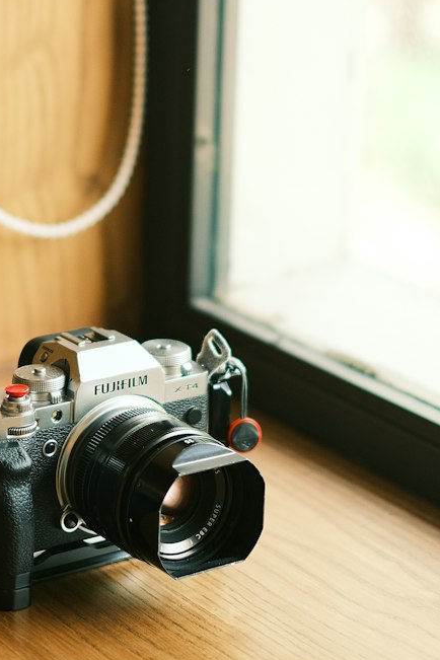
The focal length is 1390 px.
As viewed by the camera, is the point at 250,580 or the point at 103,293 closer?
the point at 250,580

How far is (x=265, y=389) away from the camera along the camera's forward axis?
1.24 meters

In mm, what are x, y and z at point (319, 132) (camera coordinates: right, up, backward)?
(96, 189, -1326)

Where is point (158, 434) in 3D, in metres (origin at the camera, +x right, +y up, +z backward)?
(-0.04, -0.06, -0.88)

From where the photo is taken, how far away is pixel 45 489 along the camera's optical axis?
908 mm

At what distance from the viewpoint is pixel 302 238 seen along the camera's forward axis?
1.36 metres

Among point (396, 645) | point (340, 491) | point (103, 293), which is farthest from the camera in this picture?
point (103, 293)

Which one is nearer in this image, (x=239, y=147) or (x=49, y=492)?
(x=49, y=492)

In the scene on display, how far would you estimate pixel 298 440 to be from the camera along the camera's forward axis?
120 centimetres

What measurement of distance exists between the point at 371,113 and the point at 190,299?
25cm

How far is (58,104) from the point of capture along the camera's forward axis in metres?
1.24

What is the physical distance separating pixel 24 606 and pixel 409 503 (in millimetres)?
324

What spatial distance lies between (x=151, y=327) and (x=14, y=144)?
0.24 m

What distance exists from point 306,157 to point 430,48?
18cm

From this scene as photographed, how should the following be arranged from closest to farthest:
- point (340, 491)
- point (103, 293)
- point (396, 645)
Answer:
1. point (396, 645)
2. point (340, 491)
3. point (103, 293)

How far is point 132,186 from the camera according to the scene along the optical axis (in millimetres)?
1308

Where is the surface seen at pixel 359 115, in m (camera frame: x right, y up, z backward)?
(0.13, 0.21, -1.33)

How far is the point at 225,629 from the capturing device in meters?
0.91

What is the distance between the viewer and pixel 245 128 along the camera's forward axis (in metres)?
1.28

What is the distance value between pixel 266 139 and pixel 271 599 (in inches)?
19.6

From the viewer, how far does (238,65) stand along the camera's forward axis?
1.25 metres

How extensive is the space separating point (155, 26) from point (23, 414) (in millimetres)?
501
